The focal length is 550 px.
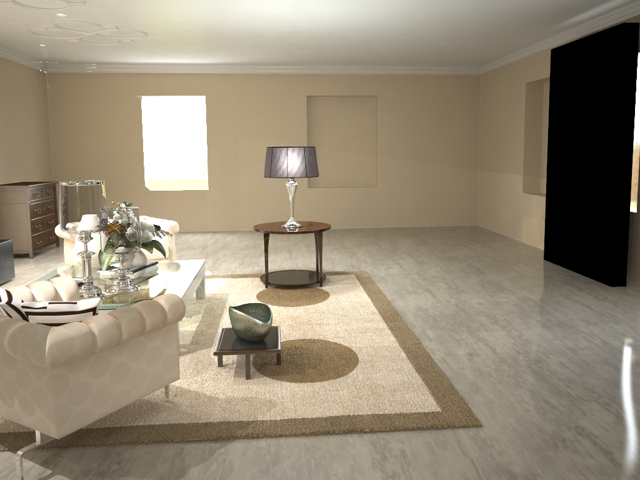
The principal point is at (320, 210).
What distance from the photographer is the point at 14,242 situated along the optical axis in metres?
6.07

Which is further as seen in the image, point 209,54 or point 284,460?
point 209,54

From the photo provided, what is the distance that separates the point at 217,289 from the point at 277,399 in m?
2.16

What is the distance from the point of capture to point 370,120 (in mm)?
8234

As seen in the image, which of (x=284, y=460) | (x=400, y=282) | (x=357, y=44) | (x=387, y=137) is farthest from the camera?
(x=387, y=137)

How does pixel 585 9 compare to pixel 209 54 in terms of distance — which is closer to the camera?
pixel 585 9

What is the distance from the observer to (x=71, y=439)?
2221 millimetres

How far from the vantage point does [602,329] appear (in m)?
3.55

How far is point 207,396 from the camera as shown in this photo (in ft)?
8.50

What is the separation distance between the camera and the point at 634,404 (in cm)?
251

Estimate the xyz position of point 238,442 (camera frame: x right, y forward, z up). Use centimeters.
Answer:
(-33, 221, -93)

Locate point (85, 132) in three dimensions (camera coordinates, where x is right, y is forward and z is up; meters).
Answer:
(-3.30, 7.78, 1.10)

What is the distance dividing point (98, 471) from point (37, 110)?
21.4 ft

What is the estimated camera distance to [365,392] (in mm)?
2626

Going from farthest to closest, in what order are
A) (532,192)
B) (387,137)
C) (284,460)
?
(387,137) → (532,192) → (284,460)

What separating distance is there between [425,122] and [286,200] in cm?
235

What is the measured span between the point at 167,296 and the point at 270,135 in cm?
584

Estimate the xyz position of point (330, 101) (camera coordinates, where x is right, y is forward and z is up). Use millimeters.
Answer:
(152, 8155, 1603)

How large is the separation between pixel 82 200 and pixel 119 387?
4.16 ft

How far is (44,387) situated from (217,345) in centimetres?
102

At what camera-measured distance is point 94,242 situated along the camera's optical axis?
4.02 m

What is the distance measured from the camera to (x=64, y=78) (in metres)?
7.68

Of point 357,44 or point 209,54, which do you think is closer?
point 357,44
